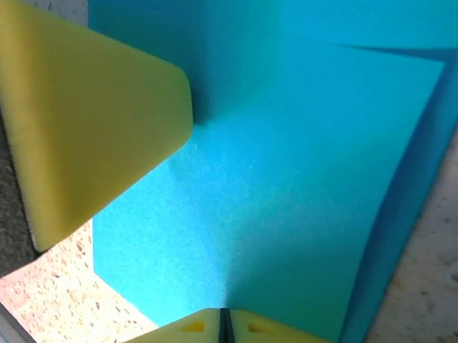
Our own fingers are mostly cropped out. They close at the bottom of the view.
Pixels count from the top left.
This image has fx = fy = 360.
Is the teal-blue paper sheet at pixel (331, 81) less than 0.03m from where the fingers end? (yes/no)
no

